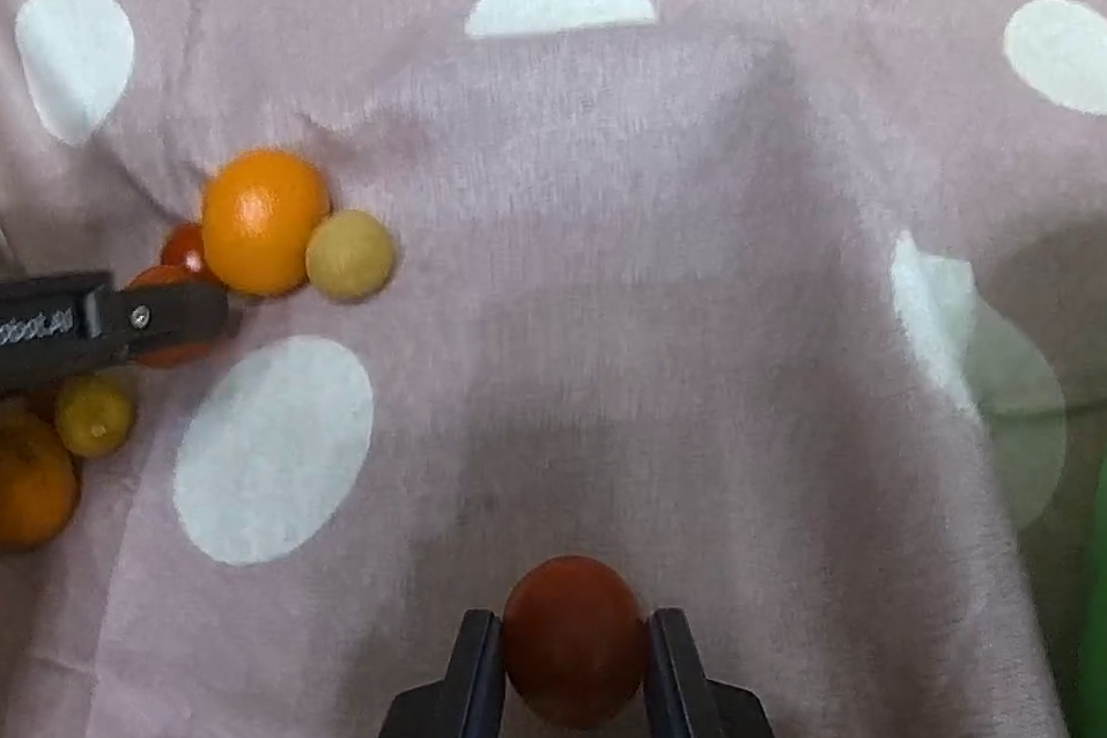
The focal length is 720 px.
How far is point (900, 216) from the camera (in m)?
0.136
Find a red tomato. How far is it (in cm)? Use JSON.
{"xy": [569, 617], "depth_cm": 11.3}
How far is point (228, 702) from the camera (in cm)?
14.8
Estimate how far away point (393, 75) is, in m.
0.202
